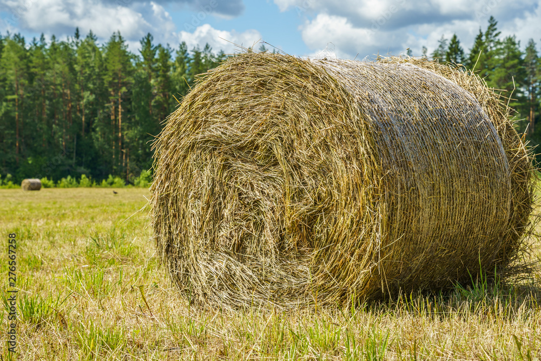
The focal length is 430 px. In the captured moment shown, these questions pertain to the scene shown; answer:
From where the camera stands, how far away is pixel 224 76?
163 inches

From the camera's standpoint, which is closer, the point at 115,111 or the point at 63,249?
the point at 63,249

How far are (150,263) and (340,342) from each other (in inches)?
118

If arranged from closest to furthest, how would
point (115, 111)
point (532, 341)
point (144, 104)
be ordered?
point (532, 341) → point (144, 104) → point (115, 111)

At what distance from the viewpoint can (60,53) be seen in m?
48.5

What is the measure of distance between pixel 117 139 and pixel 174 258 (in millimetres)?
40928

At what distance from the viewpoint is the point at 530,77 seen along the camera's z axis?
47438mm

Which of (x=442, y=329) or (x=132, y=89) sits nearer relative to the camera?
(x=442, y=329)

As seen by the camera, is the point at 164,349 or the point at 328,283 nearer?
the point at 164,349

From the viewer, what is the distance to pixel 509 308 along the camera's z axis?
3.29 metres

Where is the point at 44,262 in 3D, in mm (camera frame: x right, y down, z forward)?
(-2719, 981, 5125)

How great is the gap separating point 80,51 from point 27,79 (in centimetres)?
962

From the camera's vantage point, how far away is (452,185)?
3.49 meters

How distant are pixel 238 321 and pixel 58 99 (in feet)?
154

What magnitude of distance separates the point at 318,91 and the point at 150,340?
7.42ft

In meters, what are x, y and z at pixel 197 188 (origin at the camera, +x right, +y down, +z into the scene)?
(-0.72, 0.08, 4.25)

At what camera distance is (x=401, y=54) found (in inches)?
201

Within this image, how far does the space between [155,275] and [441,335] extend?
304cm

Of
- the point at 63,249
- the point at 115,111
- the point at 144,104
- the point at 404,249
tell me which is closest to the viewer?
the point at 404,249

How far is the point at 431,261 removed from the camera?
11.7 ft

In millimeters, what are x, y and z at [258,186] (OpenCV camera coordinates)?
(-107, 55, 3934)

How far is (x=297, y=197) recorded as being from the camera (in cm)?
366

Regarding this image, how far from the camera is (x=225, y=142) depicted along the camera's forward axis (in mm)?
4098
